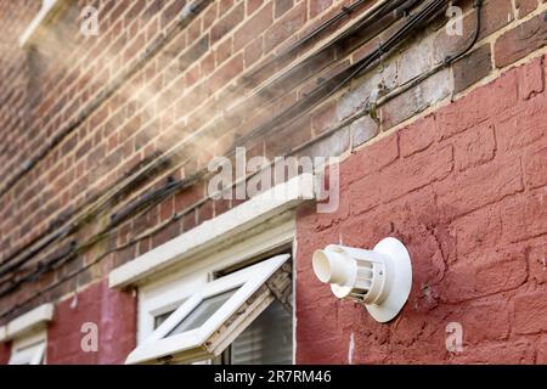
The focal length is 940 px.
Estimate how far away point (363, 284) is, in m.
2.81
